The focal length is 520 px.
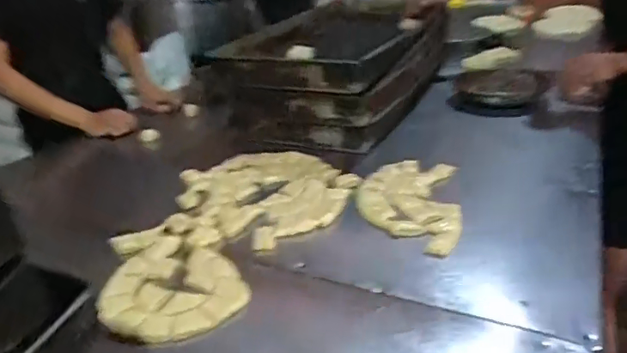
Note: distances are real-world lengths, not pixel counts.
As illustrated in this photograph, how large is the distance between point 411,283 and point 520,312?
0.465ft

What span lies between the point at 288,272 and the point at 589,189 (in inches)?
21.54

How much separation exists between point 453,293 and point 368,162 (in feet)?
1.572

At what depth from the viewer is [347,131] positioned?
3.554 feet

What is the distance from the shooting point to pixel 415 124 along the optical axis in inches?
45.63

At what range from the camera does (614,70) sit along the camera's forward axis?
4.083ft

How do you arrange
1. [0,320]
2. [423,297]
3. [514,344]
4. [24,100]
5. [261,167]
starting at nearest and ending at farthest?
[0,320], [514,344], [423,297], [261,167], [24,100]

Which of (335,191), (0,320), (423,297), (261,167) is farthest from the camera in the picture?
(261,167)

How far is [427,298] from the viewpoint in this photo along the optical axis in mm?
689

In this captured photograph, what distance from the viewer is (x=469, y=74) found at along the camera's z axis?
1391 mm

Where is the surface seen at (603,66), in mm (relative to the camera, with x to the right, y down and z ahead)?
(690, -261, 1238)

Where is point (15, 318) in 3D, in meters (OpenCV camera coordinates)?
(-0.252, 0.120, 0.438)

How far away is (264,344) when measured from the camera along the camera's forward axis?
25.13 inches

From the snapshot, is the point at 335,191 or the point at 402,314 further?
the point at 335,191

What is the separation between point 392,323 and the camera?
0.654 m

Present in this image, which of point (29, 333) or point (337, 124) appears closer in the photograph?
point (29, 333)

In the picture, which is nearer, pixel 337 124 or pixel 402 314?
pixel 402 314

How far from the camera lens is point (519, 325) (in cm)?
64.1

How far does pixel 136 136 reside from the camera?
120.0cm

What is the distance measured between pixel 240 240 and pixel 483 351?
39.7cm

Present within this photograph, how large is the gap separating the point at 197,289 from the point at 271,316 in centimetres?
12.0

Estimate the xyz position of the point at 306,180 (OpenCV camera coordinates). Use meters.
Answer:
(-0.013, 0.008, 0.960)

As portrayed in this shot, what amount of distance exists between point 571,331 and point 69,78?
4.665ft
